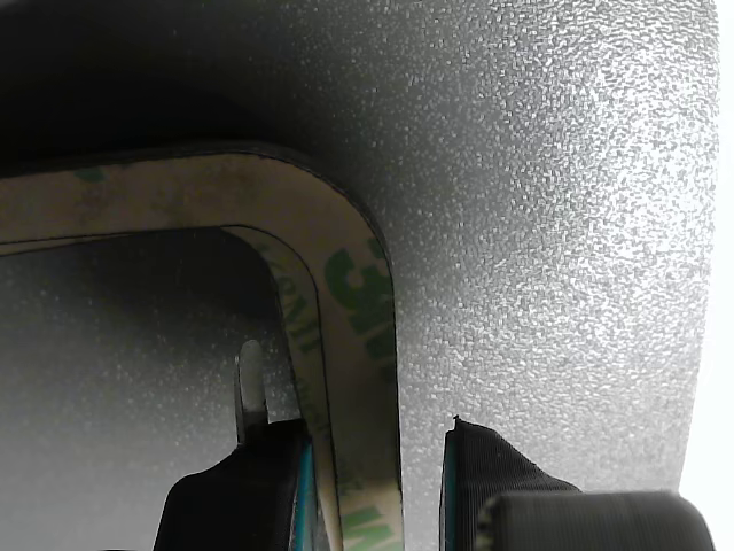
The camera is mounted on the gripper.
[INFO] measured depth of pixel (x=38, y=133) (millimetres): 131
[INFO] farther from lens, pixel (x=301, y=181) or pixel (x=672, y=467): pixel (x=672, y=467)
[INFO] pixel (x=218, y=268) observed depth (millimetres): 143
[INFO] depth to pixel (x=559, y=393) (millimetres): 157
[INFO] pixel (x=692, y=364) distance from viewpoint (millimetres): 155
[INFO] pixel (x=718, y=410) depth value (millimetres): 161
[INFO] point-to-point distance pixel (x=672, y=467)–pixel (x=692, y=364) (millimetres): 28
